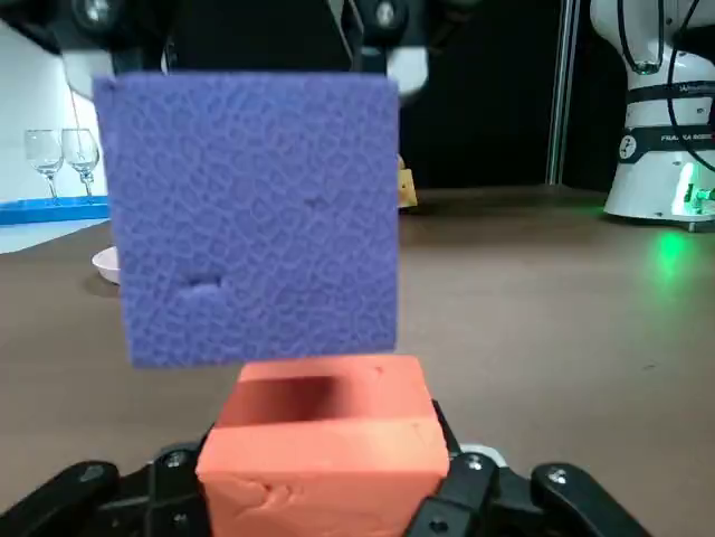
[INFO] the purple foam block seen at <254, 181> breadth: 5.0 cm
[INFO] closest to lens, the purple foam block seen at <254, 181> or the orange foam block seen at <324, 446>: the purple foam block
